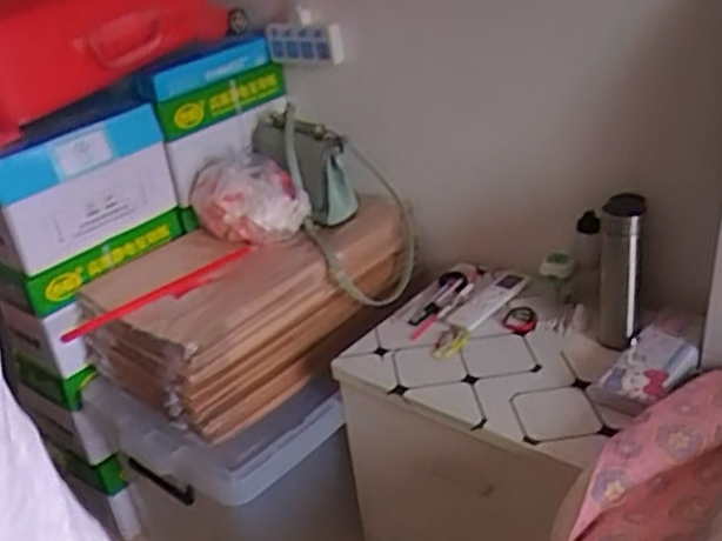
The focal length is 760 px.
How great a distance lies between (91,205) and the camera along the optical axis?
1.37 metres

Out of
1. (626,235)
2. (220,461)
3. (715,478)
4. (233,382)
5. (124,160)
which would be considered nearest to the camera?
(715,478)

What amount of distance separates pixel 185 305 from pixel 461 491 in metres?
0.55

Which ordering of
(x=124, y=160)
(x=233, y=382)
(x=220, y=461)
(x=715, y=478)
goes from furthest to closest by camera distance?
1. (x=124, y=160)
2. (x=233, y=382)
3. (x=220, y=461)
4. (x=715, y=478)

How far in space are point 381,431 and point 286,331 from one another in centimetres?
24.4

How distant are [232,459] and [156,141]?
0.64 metres

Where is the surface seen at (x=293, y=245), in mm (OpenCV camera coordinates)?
(-125, -47, 1413)

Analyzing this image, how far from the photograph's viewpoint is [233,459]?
45.28 inches

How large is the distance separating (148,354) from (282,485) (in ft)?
0.99

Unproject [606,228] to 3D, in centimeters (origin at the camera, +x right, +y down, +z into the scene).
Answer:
(34.6, -5.9, 107.6)

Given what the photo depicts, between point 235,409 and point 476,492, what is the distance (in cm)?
40.5

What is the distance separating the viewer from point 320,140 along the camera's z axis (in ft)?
4.81

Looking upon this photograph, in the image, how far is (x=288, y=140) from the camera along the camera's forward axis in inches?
59.20

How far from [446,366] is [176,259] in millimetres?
599

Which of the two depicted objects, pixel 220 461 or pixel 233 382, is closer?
pixel 220 461

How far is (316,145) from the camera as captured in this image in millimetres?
1475

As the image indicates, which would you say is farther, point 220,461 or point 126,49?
point 126,49

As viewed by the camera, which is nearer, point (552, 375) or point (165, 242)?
point (552, 375)

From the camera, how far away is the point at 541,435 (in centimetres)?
99.5

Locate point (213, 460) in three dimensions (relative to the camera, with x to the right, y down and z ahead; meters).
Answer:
(-0.223, 0.287, 1.150)

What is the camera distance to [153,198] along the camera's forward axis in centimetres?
145.5

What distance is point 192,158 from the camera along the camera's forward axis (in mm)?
1502

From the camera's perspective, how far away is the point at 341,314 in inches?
52.97
